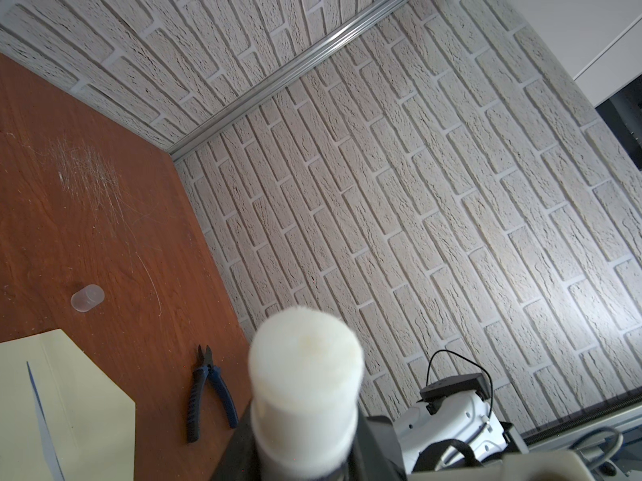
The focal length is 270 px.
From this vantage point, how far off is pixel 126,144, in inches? Pixel 126,144 sits about 23.1 inches away.
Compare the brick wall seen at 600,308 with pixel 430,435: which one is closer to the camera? Pixel 430,435 is the nearer one.
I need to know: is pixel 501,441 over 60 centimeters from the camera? no
